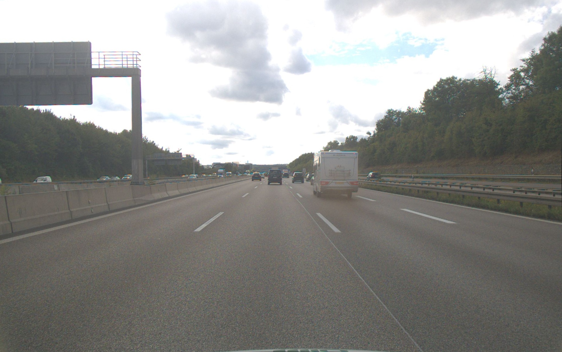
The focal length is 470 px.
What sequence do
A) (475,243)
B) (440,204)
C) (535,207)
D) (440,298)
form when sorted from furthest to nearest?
(440,204), (535,207), (475,243), (440,298)

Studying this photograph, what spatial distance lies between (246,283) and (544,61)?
6513cm

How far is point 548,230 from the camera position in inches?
501

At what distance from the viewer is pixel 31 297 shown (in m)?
5.74

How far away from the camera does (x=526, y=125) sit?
55.6 metres

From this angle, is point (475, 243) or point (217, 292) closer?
point (217, 292)

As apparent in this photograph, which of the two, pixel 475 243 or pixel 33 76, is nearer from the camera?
pixel 475 243

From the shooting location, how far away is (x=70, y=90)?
3135 centimetres

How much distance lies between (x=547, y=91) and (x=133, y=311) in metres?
68.2

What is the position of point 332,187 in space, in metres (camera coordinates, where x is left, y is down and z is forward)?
(-2.71, 0.80, 27.20)

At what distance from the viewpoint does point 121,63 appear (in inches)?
1210

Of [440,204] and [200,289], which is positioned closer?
[200,289]

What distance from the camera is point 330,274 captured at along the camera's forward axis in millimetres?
7118

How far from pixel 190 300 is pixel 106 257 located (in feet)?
11.4

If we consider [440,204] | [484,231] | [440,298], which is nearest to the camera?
[440,298]

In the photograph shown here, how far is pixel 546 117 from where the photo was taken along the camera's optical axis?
174ft

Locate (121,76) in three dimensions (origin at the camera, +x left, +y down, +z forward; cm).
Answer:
(1089, -610, 3131)

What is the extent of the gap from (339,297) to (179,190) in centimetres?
2819

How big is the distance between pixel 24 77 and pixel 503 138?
54.9 m

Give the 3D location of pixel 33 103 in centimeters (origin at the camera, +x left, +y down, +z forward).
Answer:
(1693, -443, 3171)

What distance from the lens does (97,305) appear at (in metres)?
5.39

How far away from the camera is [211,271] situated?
23.8ft

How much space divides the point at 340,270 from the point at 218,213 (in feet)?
34.4
